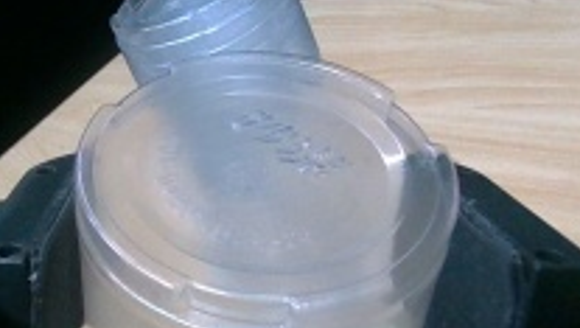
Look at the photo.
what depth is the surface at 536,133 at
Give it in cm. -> ~35.3 cm.
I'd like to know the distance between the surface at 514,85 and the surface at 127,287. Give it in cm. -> ~35.9 cm.
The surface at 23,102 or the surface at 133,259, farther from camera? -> The surface at 23,102.
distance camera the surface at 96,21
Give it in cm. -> ~113.0 cm.
